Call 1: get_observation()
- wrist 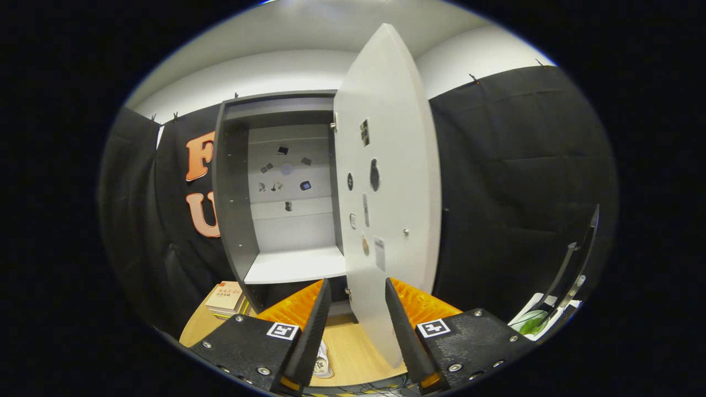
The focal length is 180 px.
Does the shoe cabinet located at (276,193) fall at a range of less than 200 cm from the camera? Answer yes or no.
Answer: Yes.
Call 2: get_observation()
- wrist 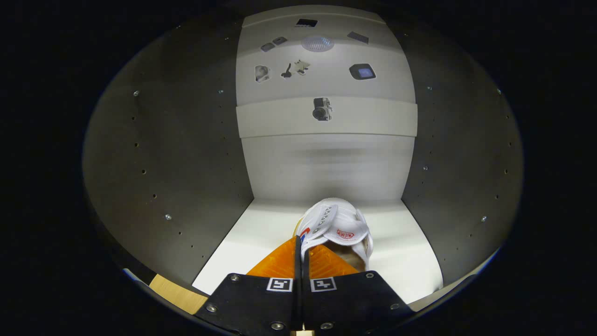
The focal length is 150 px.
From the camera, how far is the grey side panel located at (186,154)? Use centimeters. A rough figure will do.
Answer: Approximately 15 cm.
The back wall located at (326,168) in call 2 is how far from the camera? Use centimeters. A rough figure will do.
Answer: Approximately 28 cm.
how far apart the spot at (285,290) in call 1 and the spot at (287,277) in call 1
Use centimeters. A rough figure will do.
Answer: Approximately 28 cm.
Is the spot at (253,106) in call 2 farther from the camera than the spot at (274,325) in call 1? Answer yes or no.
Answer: Yes.
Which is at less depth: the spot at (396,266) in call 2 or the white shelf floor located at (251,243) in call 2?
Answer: The spot at (396,266) in call 2.
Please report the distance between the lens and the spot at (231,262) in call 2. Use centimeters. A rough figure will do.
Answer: Approximately 17 cm.
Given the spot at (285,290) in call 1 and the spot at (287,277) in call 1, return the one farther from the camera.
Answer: The spot at (285,290) in call 1.
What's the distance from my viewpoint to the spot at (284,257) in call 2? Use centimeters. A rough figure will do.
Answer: Approximately 10 cm.
